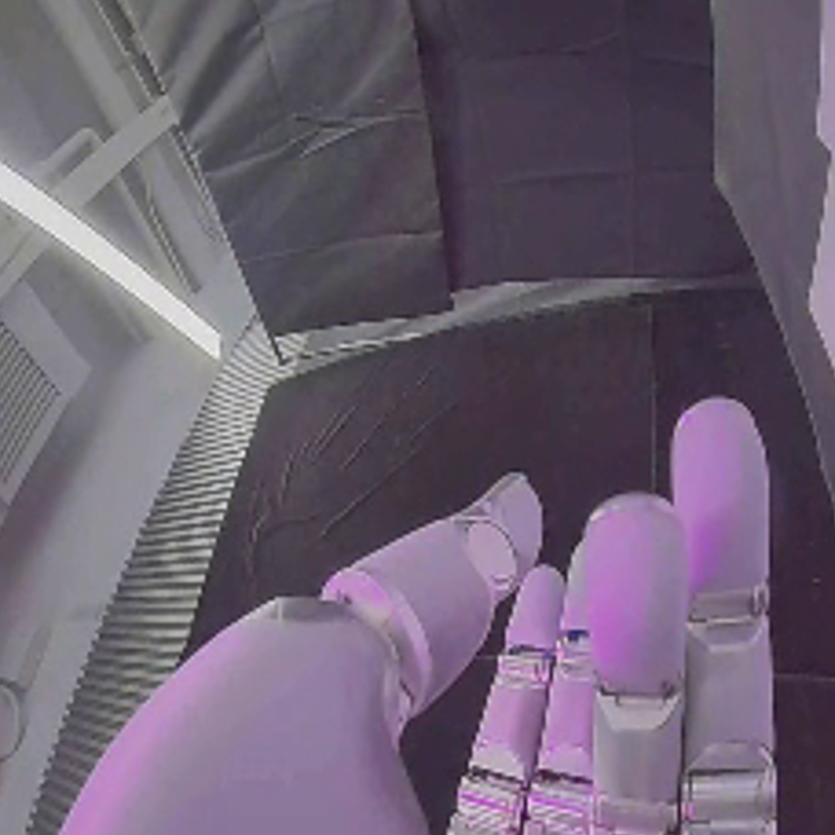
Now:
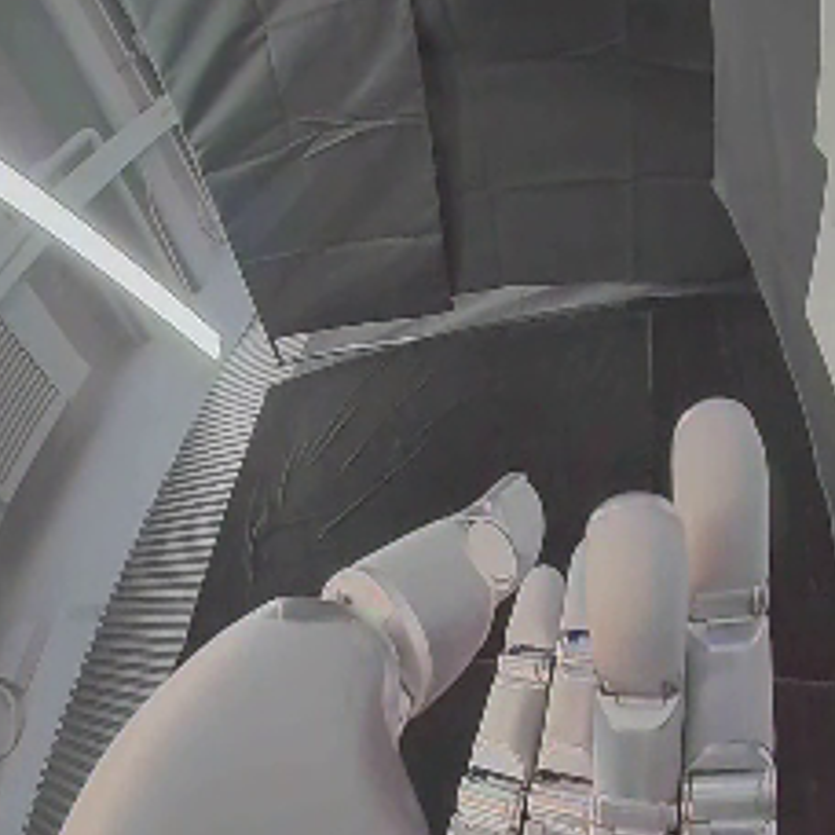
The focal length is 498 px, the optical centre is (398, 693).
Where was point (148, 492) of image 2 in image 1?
[149, 492]
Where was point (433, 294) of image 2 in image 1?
[433, 292]
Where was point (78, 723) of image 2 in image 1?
[80, 723]
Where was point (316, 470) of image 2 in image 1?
[317, 469]
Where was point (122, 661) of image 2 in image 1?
[125, 661]
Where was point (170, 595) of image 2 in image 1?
[171, 594]
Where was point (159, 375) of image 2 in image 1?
[160, 375]
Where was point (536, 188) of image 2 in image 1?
[536, 184]
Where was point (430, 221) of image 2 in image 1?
[430, 218]
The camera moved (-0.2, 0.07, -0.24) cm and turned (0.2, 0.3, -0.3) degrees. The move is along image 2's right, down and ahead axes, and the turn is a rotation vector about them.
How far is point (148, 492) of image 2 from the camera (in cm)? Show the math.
Same point in image 1: (149, 492)
Lens distortion: too large to triangulate
Estimated depth ≈ 161.9 cm
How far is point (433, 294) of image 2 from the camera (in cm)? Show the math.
Same point in image 1: (433, 292)
Lens distortion: too large to triangulate
Estimated depth ≈ 118.2 cm
